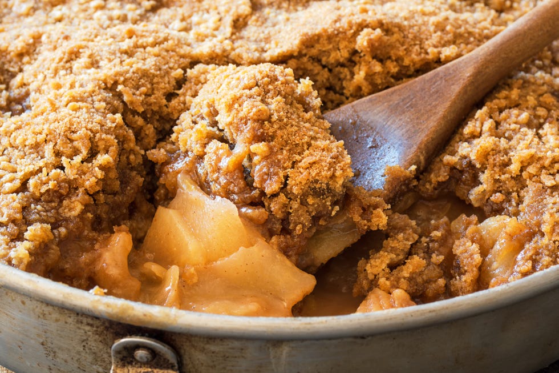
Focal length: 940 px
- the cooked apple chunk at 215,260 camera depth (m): 0.37
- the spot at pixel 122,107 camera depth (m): 0.40
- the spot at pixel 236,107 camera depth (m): 0.37
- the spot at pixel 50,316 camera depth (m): 0.33
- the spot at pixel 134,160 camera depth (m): 0.39
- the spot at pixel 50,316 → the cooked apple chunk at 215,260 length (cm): 7
